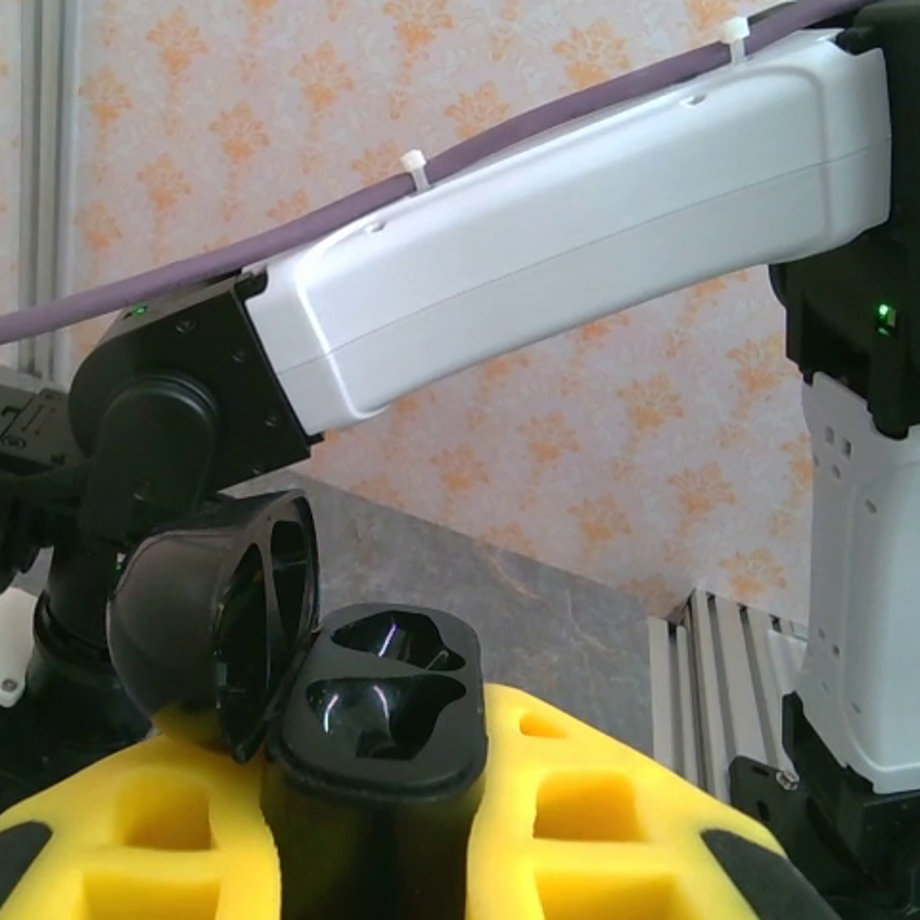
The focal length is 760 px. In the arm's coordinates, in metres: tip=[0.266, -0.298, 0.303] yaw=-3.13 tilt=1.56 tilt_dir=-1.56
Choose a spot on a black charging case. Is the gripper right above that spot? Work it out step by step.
Black charging case: at (374, 715)
Going straight down, the gripper lands at: (370, 740)
Offset right in the image ≈ -0.002 m
Offset up in the image ≈ -0.009 m, ignoring height (the point only appears above the landing spot because of the viewpoint)
Image right, in the arm's axes = (cos(yaw), sin(yaw)) = (cos(-3.13), sin(-3.13)) = (-1.000, -0.012)
Image up, in the arm's axes = (-sin(yaw), cos(yaw)) = (0.012, -1.000)
Move = offset right · image right + offset up · image up = -0.002 · (-1.000, -0.012) + (-0.009) · (0.012, -1.000) = (0.002, 0.009) m
Target = tip + move = (0.266, -0.298) + (0.002, 0.009) = (0.268, -0.289) m
Distance to move = √(0.002² + 0.009²) = 0.009 m
Lined up (within 0.02 m)? 0.009 < 0.02, so yes
